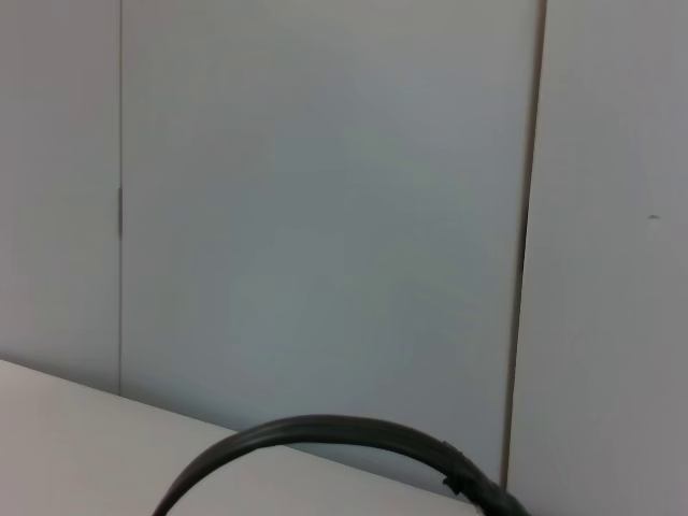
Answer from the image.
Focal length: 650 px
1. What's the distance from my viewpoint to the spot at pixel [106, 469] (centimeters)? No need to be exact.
Looks like 49cm.
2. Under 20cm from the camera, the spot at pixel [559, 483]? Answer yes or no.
No.
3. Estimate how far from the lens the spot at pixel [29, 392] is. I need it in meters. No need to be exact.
Somewhere near 0.64m.
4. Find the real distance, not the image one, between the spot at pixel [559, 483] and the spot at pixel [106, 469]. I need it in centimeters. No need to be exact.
Best guess: 33cm.
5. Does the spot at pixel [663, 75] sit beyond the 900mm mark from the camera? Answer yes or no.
No.
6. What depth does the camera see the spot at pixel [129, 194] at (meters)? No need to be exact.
Its depth is about 0.62m.
